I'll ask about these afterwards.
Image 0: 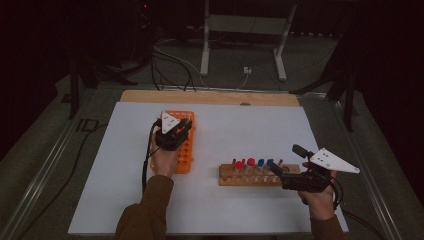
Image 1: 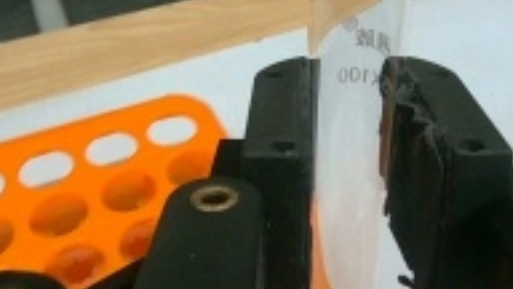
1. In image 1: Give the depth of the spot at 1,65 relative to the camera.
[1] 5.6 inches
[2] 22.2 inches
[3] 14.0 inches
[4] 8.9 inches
3
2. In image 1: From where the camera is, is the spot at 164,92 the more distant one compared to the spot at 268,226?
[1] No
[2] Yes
2
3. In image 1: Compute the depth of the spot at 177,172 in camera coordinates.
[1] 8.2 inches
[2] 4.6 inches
1
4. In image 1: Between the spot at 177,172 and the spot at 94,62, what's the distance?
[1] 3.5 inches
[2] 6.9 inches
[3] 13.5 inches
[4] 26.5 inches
2
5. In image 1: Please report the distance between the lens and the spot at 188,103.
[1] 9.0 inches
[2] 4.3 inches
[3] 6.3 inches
1
